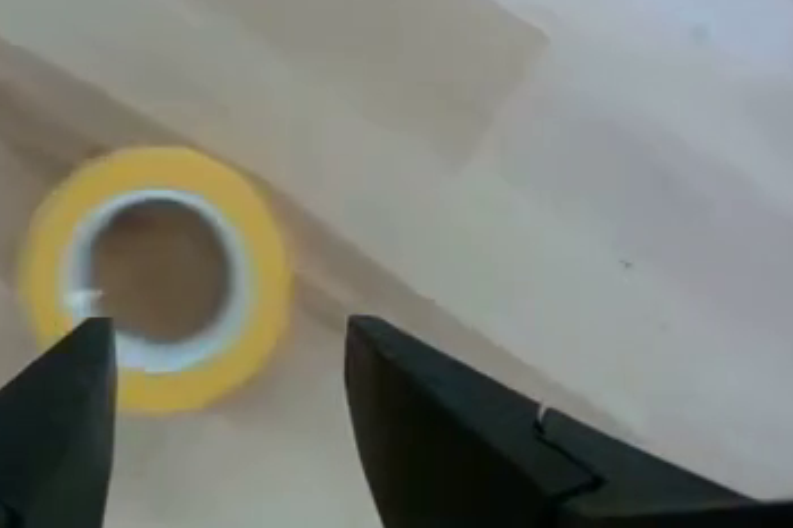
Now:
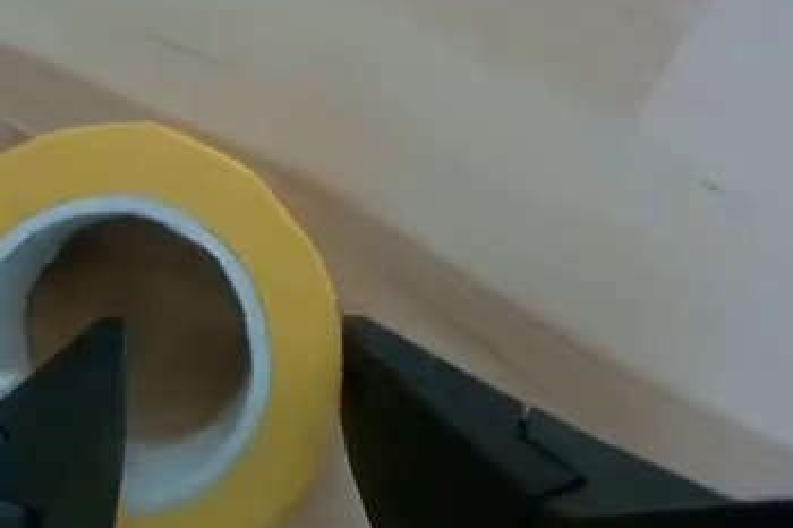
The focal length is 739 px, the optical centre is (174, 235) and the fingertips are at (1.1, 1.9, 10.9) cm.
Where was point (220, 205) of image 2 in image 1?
[230, 198]
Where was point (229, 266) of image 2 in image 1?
[228, 234]
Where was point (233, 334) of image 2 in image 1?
[221, 279]
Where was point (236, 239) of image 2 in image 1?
[238, 218]
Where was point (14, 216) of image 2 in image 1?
[110, 196]
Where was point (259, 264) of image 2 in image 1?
[249, 233]
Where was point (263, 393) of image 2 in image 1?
[246, 308]
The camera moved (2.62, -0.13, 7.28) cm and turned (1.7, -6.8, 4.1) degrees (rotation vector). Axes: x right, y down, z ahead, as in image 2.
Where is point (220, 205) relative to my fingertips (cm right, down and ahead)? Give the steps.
In image 1: (230, 198)
Lens distortion: small
Without the rotation = (230, 198) rotated by (-1.7, 6.8, -4.1) degrees = (317, 212)
Shift in x = 317 − 220 = 97 px
Pixels from centre = 317 − 174 = 143 px
Depth = (focal length × move right − pixels from centre × move ahead) / shift = (739 × 2.62 − 143 × 7.28) / 97 = (1936.18 − 1041.04) / 97 = 895.14 / 97 = 9.2 cm
Right of the camera = (x − centre x) × depth / focal length = (220 − 174) × 9.2 / 739 = 0.6 cm
Down from the camera = (y − centre y) × depth / focal length = (205 − 235) × 9.2 / 739 = -0.4 cm
Offset = (right, down, depth) − fingertips = (0.6, -0.4, 9.2) − (1.1, 1.9, 10.9) = (-0.5, -2.3, -1.7) cm
Between the fingers? no
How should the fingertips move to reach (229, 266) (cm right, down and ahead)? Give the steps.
In image 1: (228, 234)
Lens distortion: small
Without the rotation = (228, 234) rotated by (-1.7, 6.8, -4.1) degrees = (318, 249)
Shift in x = 318 − 229 = 89 px
Pixels from centre = 318 − 174 = 144 px
Depth = (focal length × move right − pixels from centre × move ahead) / shift = (739 × 2.62 − 144 × 7.28) / 89 = (1936.18 − 1048.32) / 89 = 887.86 / 89 = 10.0 cm
Right of the camera = (x − centre x) × depth / focal length = (229 − 174) × 10.0 / 739 = 0.7 cm
Down from the camera = (y − centre y) × depth / focal length = (266 − 235) × 10.0 / 739 = 0.4 cm
Offset = (right, down, depth) − fingertips = (0.7, 0.4, 10.0) − (1.1, 1.9, 10.9) = (-0.4, -1.5, -0.9) cm
Between the fingers? maybe
